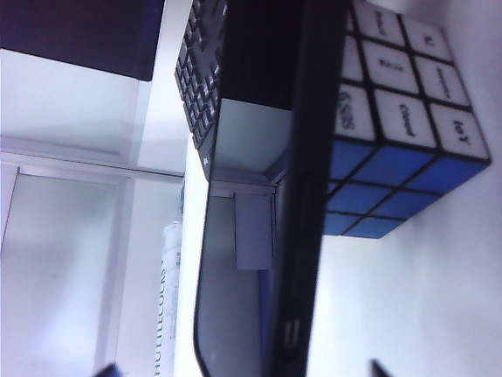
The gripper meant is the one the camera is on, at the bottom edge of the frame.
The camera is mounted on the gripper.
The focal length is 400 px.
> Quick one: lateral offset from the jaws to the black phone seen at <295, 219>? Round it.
The side offset from the fingertips to the black phone seen at <295, 219> works out to 1 cm to the right.
